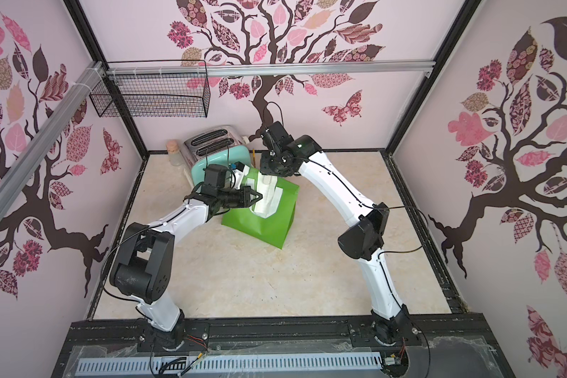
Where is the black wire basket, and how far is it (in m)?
(114, 95), 0.978 m
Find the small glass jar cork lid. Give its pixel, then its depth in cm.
(173, 146), 110.5 cm
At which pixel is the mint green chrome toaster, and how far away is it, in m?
(224, 145), 1.004 m
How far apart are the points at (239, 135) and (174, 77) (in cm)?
32.1
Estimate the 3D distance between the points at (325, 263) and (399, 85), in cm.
76.6
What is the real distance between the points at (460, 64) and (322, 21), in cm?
49.4
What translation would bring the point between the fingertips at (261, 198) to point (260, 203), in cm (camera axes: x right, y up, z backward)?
-0.5, -1.8, 0.5
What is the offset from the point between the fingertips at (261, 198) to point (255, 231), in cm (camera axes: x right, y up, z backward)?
-2.3, -11.7, -1.7
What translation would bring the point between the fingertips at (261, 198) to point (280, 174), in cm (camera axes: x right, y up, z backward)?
5.6, 8.2, 9.3
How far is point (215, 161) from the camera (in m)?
0.96
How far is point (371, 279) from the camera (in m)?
0.62
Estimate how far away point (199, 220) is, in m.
0.64
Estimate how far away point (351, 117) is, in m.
1.17
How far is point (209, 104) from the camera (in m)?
0.94
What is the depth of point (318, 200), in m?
1.06
